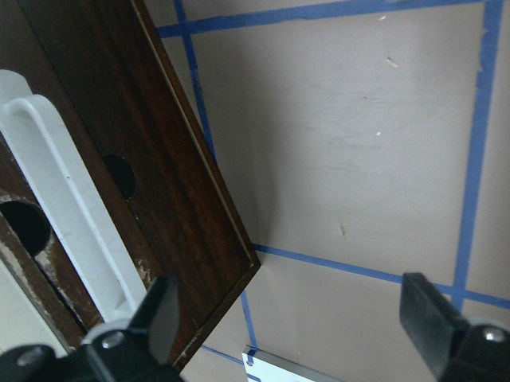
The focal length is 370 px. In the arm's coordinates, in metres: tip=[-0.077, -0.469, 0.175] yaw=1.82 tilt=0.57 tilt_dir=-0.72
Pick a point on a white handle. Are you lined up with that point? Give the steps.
White handle: at (33, 127)
Spot straight below the gripper: (383, 139)
Error right in the picture ~ -0.182 m
Error up in the picture ~ 0.035 m
Picture right, in the arm's axes = (cos(yaw), sin(yaw)) = (cos(1.82), sin(1.82)) = (-0.247, 0.969)
Picture up, in the arm's axes = (-sin(yaw), cos(yaw)) = (-0.969, -0.247)
Move = error right * picture right + error up * picture up = -0.182 * (-0.247, 0.969) + 0.035 * (-0.969, -0.247) = (0.011, -0.185) m
Target = tip + move = (-0.077, -0.469) + (0.011, -0.185) = (-0.066, -0.654) m
Length of the move = sqrt(0.011**2 + (-0.185)**2) = 0.185 m
Lined up (within 0.02 m)? 0.185 >= 0.02, so no
